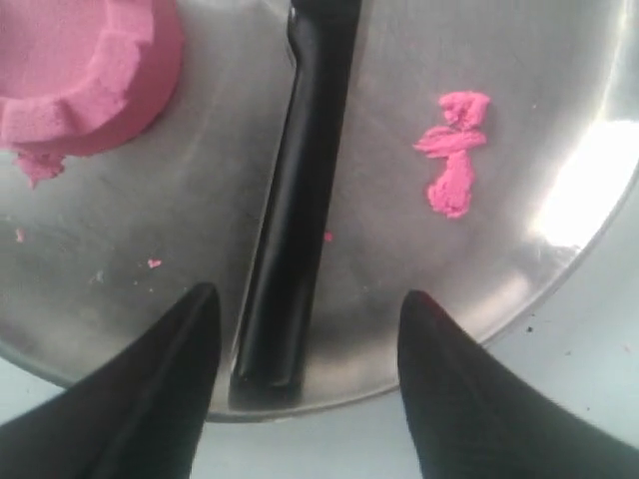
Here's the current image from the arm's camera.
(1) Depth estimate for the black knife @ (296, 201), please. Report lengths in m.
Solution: roughly 0.150 m
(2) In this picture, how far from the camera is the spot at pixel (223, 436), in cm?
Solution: roughly 17.3 cm
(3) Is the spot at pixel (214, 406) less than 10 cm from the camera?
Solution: no
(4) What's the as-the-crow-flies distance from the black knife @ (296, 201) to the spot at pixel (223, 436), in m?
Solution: roughly 0.089 m
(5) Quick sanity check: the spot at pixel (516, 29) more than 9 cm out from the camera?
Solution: yes
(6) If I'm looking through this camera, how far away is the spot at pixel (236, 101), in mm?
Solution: roughly 156 mm
